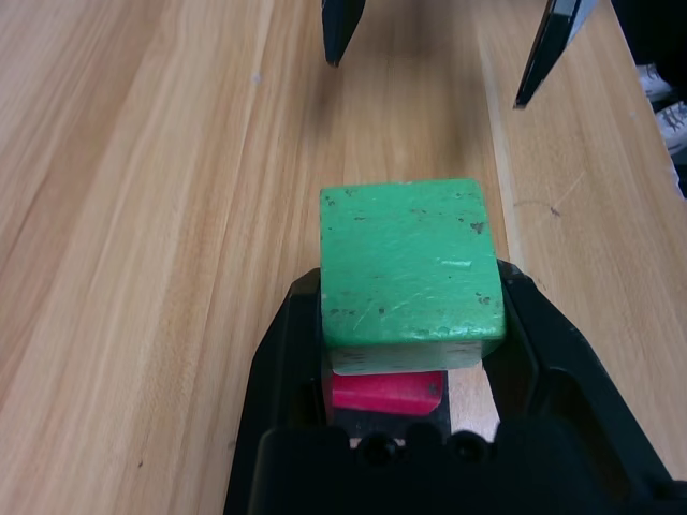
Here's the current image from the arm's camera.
1. Check whether the width of the green block is under 3 inches.
Yes
2. camera to the green block distance pls
Answer in a sentence.
Along the camera's viewing axis, the green block is 3.9 inches out.
